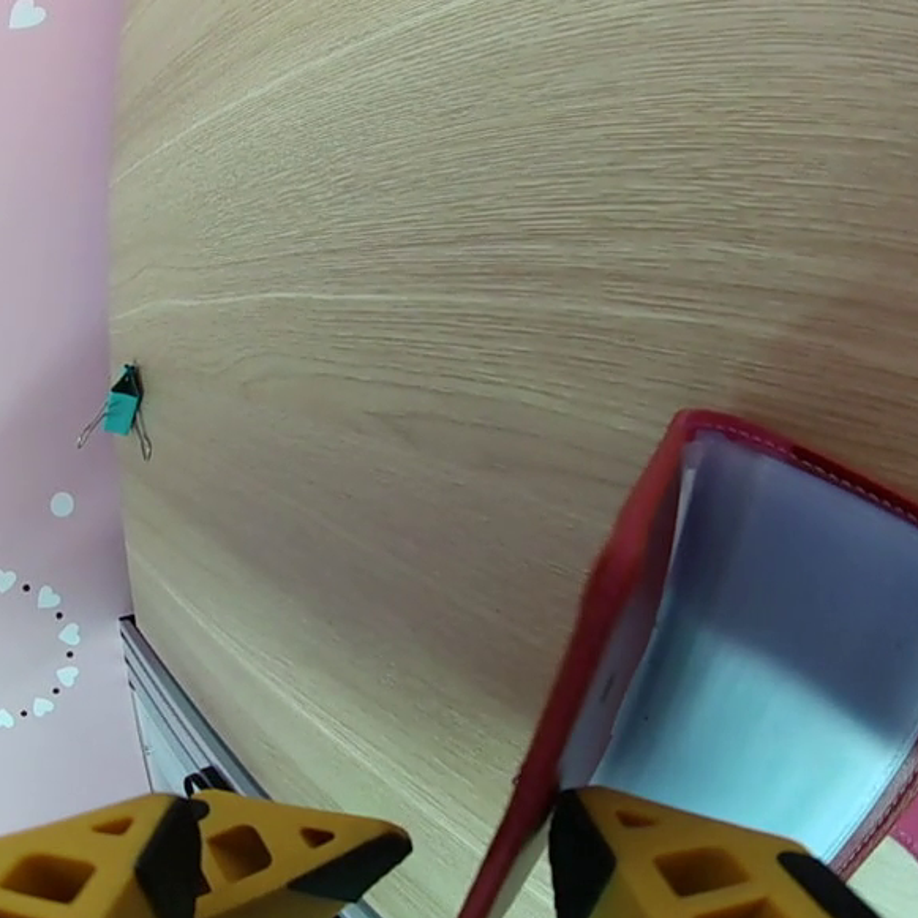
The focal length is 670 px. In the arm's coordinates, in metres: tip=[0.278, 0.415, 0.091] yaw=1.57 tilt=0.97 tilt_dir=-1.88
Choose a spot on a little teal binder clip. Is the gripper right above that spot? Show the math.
Little teal binder clip: at (125, 405)
Where the gripper would land: (663, 666)
Offset right in the picture ~ -0.375 m
Offset up in the picture ~ 0.034 m
Picture right, in the arm's axes = (cos(yaw), sin(yaw)) = (cos(1.57), sin(1.57)) = (0.001, 1.000)
Picture up, in the arm's axes = (-sin(yaw), cos(yaw)) = (-1.000, 0.001)
Move = offset right * picture right + offset up * picture up = -0.375 * (0.001, 1.000) + 0.034 * (-1.000, 0.001) = (-0.034, -0.375) m
New position = tip + move = (0.278, 0.415) + (-0.034, -0.375) = (0.244, 0.040) m
Distance to move = sqrt((-0.034)**2 + (-0.375)**2) = 0.377 m
Lined up (within 0.02 m)? 0.377 >= 0.02, so no
